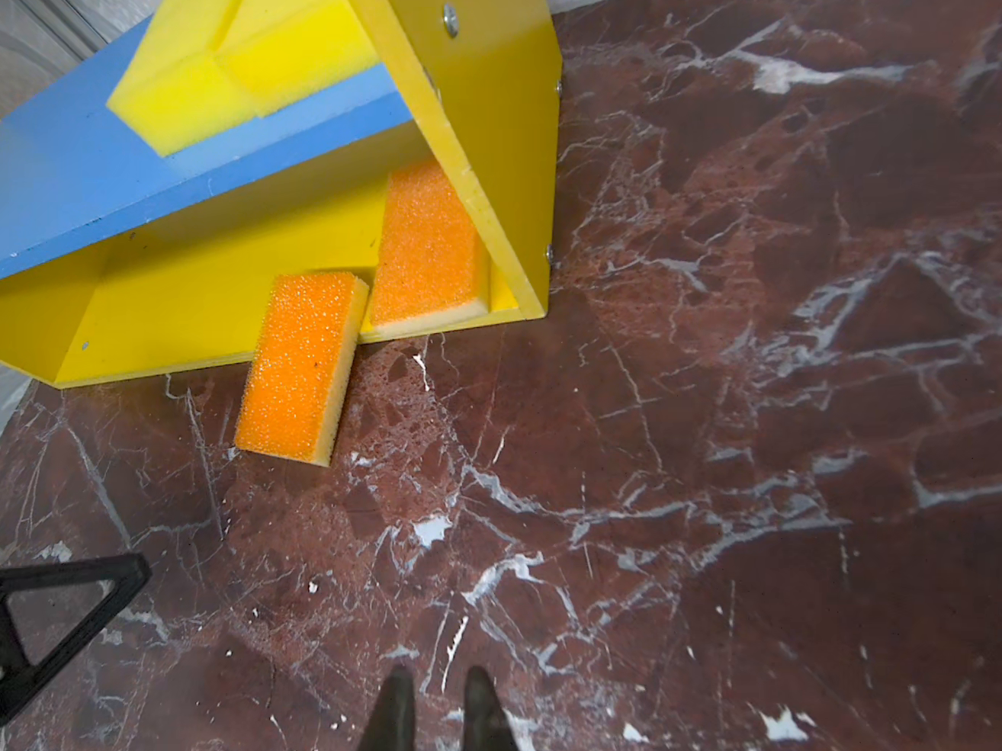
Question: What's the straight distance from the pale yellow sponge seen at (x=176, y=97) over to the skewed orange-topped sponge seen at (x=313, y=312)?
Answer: 14.0 centimetres

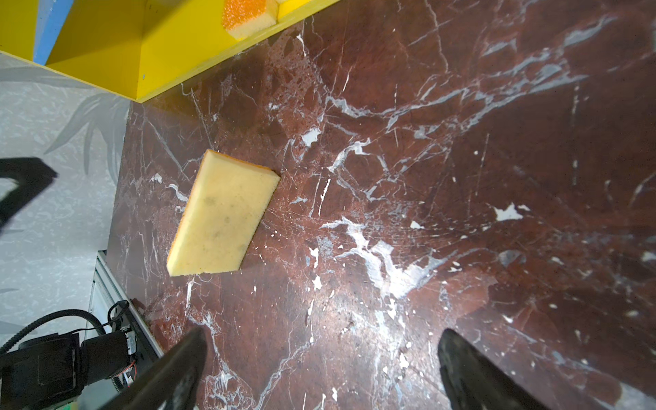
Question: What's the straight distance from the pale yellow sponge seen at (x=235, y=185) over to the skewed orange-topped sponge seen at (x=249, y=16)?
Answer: 16.4 centimetres

